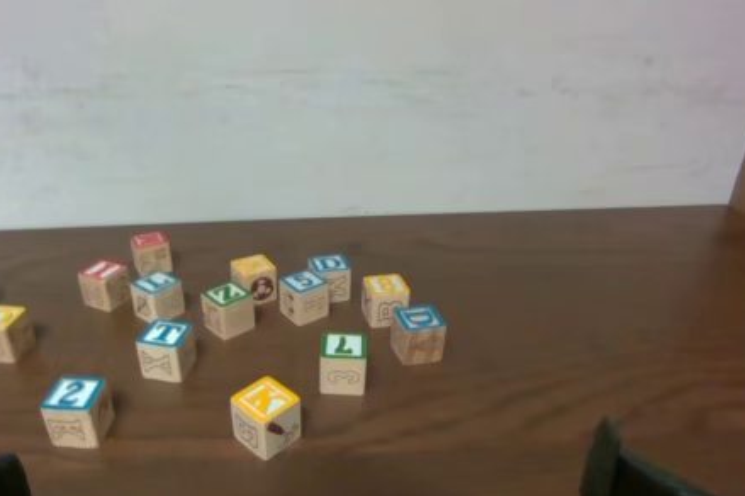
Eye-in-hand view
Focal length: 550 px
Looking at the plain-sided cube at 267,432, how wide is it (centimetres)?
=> Around 4 centimeters, I'd say.
